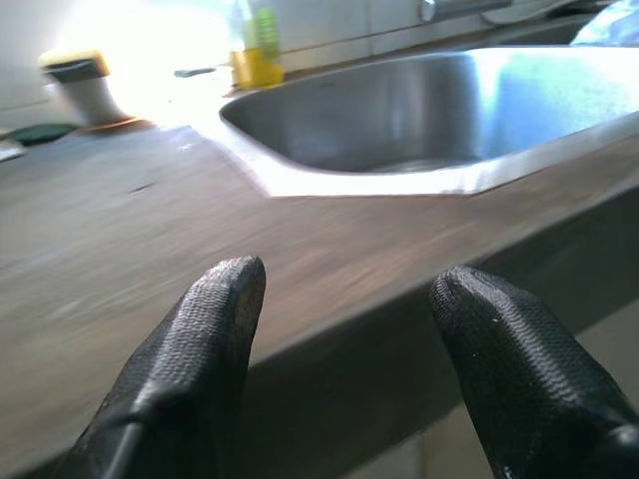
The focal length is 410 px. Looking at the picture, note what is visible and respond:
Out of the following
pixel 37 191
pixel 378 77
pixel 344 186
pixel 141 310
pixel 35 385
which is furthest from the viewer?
pixel 378 77

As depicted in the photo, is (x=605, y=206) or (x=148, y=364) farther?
(x=605, y=206)

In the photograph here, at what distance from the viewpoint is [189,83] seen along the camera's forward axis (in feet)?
1.787

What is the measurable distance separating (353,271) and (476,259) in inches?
1.71

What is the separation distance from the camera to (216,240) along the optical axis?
187 millimetres

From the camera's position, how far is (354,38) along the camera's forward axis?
0.693 m

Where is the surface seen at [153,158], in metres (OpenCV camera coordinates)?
(-0.145, -0.067, 0.338)

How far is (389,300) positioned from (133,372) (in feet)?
0.281

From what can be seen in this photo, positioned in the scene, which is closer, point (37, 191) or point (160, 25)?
point (37, 191)

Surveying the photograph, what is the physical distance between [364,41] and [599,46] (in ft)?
1.159

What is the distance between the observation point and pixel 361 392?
139 millimetres

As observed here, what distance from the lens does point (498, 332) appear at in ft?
0.235

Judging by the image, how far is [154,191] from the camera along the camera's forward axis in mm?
265

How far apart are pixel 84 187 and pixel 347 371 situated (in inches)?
10.27

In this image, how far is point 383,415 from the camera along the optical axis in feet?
0.490

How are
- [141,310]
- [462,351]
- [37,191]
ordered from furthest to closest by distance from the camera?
[37,191], [141,310], [462,351]

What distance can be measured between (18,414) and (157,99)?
48.4 cm

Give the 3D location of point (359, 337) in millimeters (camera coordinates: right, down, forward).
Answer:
(11, 31, 129)

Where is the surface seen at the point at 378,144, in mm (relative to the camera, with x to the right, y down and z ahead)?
(90, -162, 696)

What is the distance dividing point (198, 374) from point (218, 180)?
0.217 metres

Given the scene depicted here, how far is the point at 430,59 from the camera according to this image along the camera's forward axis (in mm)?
653

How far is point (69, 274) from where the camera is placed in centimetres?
18.1

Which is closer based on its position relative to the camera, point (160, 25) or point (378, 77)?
point (160, 25)
